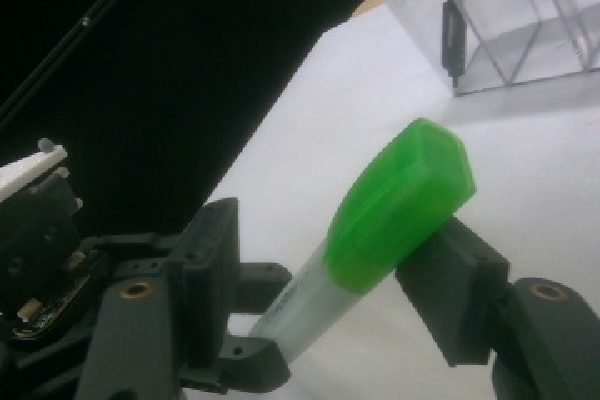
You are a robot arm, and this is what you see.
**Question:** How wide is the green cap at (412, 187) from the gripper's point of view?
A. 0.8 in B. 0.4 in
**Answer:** A.

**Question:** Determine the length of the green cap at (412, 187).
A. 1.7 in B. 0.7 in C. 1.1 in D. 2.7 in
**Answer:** A.

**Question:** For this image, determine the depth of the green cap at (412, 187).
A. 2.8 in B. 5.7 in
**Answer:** A.

